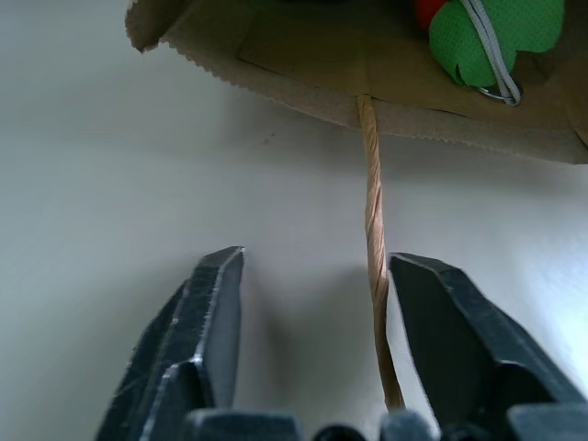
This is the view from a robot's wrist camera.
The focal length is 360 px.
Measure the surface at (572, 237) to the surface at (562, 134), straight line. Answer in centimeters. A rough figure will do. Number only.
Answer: 4
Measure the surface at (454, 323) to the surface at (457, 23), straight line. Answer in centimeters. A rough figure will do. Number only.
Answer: 12
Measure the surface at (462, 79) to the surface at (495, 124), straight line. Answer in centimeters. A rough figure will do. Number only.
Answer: 2
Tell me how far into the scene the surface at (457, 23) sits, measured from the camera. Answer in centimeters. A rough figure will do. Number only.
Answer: 14
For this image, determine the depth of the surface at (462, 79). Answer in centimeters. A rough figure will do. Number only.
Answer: 15
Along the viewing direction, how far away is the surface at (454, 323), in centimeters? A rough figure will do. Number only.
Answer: 7
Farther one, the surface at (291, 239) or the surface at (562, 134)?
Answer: surface at (562, 134)
